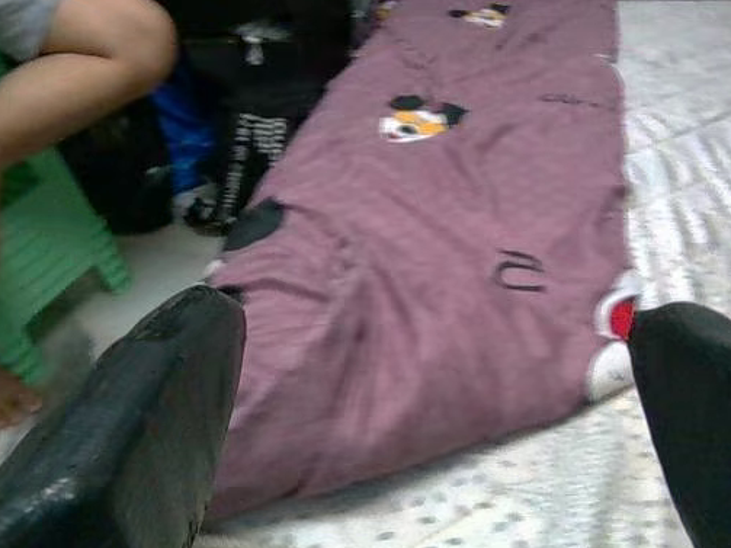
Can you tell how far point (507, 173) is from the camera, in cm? 65.4 cm
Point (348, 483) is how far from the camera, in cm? 35.5 cm
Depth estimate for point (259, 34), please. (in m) 1.182 m
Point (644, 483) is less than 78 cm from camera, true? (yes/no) Yes
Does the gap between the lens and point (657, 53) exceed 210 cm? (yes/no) No
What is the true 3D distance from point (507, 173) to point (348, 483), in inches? 16.4 in
